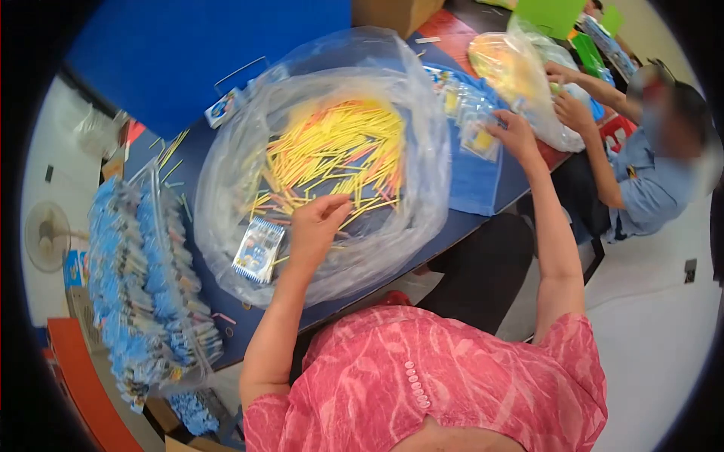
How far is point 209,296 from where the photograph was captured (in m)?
0.377

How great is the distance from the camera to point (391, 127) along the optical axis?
440 millimetres

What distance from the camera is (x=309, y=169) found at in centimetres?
43.3

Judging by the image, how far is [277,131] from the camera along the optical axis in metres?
0.430

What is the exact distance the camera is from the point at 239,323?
0.372 metres

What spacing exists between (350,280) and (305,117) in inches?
13.44

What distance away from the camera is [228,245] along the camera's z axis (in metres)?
0.378

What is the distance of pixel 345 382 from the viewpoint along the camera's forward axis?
22.9 centimetres

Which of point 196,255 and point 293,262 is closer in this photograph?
point 293,262

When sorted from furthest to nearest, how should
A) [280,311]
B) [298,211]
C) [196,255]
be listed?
1. [196,255]
2. [298,211]
3. [280,311]

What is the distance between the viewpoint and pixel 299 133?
1.398 feet

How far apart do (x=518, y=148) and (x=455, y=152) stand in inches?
5.52

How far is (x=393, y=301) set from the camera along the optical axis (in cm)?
89.0

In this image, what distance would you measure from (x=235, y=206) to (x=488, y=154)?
537mm

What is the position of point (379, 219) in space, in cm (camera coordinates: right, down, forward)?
(0.4, -1.6, 42.1)

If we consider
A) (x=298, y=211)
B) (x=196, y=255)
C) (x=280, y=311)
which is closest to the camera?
(x=280, y=311)

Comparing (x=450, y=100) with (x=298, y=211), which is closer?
(x=298, y=211)

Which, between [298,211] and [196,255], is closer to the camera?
[298,211]

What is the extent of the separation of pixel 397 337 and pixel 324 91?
0.457 m

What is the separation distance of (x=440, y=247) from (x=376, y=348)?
0.736 feet

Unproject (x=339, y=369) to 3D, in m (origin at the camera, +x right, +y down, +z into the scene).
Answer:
(-0.049, 0.181, 0.257)

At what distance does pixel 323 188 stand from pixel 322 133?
11.5 centimetres

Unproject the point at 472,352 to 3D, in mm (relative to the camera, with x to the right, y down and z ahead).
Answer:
(118, 153, 238)
